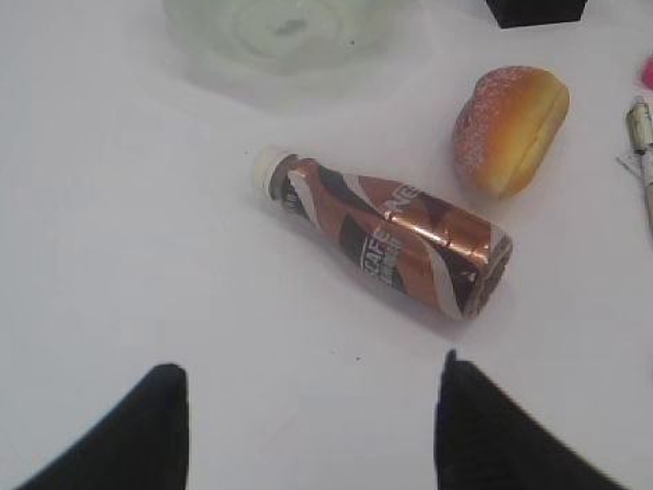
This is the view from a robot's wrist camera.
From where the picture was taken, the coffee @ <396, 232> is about 38.2 centimeters away.
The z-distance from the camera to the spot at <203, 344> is 39.6 centimeters.
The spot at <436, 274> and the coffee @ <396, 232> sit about 3.2 centimeters from each other.
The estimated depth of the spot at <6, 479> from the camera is 34.7 centimeters.
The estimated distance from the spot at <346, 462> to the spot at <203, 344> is 10.6 centimeters.
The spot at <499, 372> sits 38.9 centimeters from the camera.
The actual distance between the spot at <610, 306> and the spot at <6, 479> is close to 34.9 centimeters.
